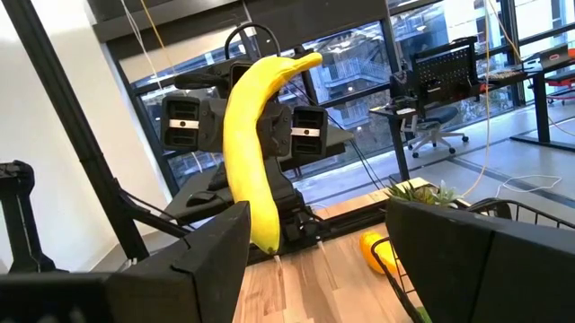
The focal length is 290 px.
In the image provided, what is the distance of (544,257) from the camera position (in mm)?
47

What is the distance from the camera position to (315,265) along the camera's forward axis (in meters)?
0.617

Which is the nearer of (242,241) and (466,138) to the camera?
(242,241)

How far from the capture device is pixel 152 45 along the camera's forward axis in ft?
10.677

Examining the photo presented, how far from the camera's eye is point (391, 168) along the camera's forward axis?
3311 mm

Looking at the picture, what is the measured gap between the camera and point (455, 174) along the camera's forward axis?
2750 mm

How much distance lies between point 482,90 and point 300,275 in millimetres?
2286

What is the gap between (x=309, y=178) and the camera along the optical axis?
3.785 metres

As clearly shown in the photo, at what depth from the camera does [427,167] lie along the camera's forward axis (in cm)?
310.5

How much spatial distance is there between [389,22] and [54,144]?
3773 mm

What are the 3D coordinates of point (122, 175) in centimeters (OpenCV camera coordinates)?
(-188.3, 15.8, 317.6)

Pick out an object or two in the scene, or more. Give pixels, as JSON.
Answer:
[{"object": "banana", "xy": [250, 152]}]

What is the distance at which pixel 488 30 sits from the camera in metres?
3.494

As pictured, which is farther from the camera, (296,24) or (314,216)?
(296,24)

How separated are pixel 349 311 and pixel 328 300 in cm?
4.7

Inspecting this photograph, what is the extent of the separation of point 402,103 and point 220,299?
265.5 cm

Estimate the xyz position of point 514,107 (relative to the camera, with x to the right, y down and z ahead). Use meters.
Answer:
(2.826, -0.690, 3.679)

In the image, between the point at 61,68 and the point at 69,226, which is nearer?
the point at 61,68
